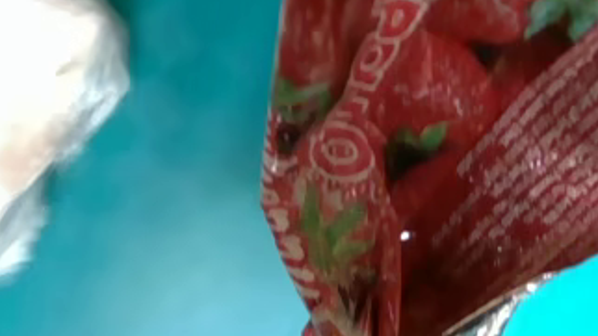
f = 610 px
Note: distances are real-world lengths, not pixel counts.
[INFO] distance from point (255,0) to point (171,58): 0.9 in.
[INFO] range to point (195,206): 6.1 in.
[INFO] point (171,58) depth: 5.5 in.
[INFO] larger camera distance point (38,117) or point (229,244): Point (229,244).
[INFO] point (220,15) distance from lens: 5.4 in.
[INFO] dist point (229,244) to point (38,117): 2.3 in.
